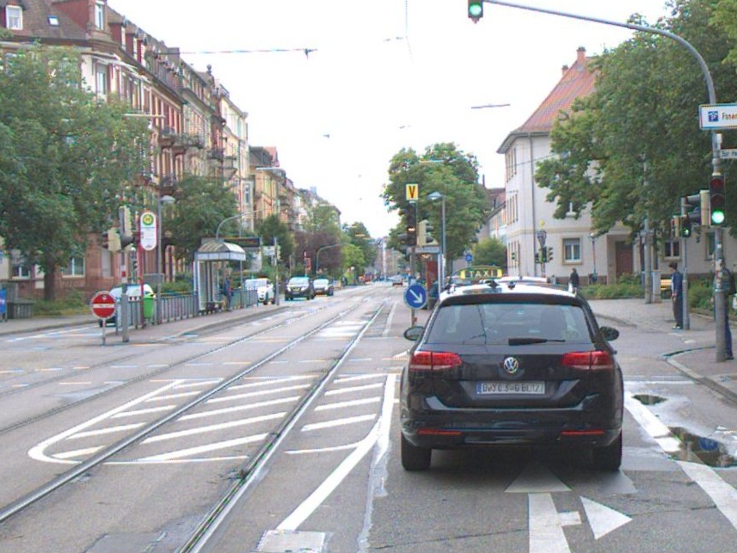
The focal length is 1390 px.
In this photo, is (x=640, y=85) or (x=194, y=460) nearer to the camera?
(x=194, y=460)

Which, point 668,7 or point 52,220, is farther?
point 52,220

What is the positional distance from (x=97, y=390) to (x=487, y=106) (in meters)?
39.0

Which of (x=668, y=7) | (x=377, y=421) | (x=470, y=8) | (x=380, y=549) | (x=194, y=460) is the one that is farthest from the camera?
(x=668, y=7)

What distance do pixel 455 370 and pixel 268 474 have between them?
196cm

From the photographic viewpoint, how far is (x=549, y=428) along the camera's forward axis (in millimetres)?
9953

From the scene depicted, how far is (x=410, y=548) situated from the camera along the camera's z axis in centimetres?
818

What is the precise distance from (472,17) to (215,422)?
34.4ft

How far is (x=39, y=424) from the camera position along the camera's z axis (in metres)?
16.0

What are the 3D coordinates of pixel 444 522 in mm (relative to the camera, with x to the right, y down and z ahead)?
(492, 1527, 9047)

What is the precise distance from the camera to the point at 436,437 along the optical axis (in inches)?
395

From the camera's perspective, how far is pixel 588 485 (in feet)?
33.7

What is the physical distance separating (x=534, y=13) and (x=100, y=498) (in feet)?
50.5

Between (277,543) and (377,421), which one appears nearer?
(277,543)

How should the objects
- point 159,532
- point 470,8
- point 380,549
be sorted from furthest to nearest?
point 470,8 → point 159,532 → point 380,549

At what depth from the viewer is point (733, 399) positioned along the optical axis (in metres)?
17.7

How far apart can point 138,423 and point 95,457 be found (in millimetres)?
3059

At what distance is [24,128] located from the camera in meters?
62.0

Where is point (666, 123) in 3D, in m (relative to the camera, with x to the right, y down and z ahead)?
(9.46, -4.66, 43.54)

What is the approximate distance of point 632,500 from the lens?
964cm

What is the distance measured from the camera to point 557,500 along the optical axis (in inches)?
388

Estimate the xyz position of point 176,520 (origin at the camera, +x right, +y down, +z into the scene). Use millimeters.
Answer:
(-1217, 1491, 9075)

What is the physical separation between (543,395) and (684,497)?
1.24m
